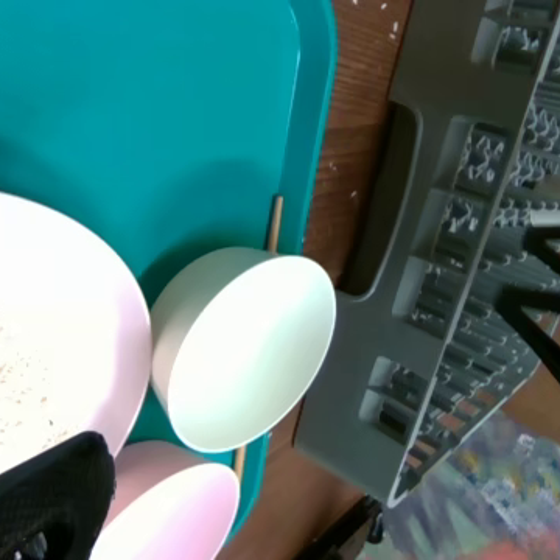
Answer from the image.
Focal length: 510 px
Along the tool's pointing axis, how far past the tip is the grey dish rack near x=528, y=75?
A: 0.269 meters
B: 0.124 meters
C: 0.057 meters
A: 0.269 meters
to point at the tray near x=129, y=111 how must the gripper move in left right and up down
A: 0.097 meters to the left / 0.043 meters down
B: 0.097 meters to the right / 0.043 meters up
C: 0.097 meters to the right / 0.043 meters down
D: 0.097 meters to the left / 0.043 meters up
D: 0.097 meters to the left / 0.043 meters up
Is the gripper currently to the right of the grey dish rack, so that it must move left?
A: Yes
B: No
B: No
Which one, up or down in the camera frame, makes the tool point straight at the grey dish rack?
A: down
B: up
B: up
